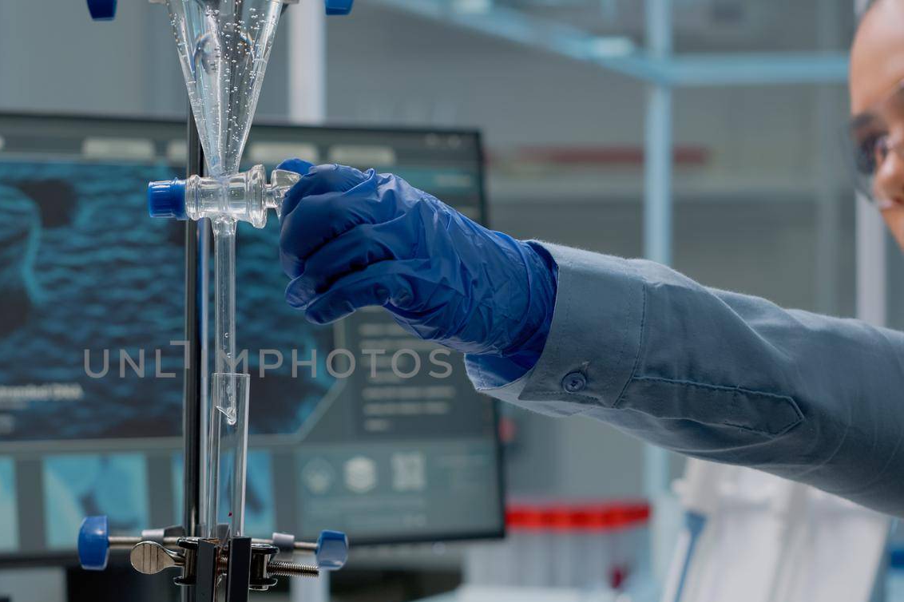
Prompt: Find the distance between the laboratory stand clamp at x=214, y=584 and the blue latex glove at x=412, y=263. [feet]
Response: 0.7 ft

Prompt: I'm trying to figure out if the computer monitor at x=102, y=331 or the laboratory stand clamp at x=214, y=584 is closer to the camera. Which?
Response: the laboratory stand clamp

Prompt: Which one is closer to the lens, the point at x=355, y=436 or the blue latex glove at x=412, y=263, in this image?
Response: the blue latex glove at x=412, y=263

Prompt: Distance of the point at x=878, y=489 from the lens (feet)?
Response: 4.6 ft

